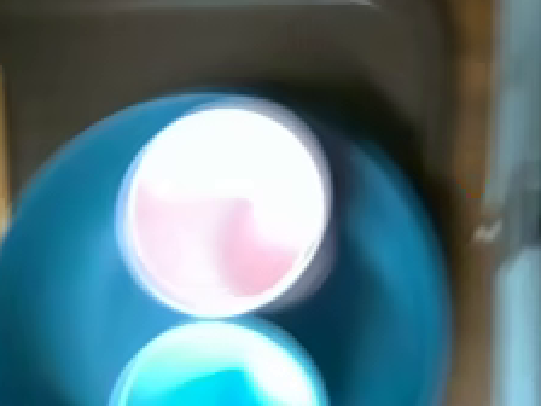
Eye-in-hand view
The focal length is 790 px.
### how far the small pink cup at pixel [230, 189] from the round blue plate at pixel [68, 315]
Roughly is fine.
5 inches

### Does the small pink cup measure wider than 7.3 inches across? (yes/no)
No

### The small pink cup — depth? Roughly is fine.
12 inches

